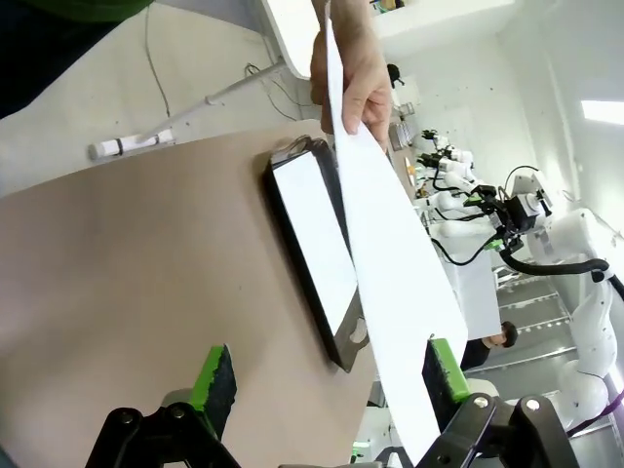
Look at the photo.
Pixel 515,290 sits 208.0 inches from the camera.
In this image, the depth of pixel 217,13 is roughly 84.2 inches.
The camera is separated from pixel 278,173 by 21.4 inches.
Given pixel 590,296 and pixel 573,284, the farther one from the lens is pixel 573,284.
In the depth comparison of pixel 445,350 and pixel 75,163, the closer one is pixel 445,350.
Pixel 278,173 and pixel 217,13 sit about 90.6 inches from each other.
